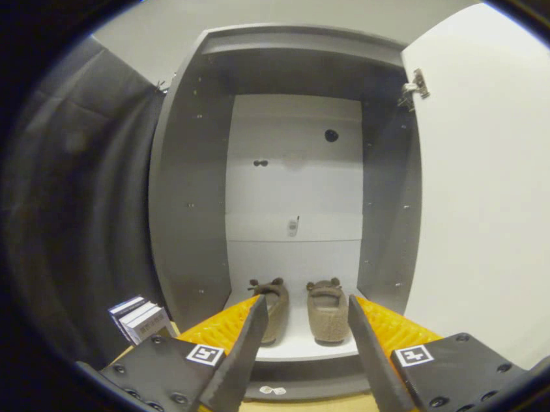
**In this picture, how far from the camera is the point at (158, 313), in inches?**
17.3 inches.

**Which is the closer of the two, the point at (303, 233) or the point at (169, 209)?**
The point at (169, 209).

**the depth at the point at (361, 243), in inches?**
19.9 inches.

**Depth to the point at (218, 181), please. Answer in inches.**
17.8 inches.

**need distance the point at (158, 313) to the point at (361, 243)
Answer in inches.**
23.4 inches.

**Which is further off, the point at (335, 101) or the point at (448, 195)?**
The point at (335, 101).

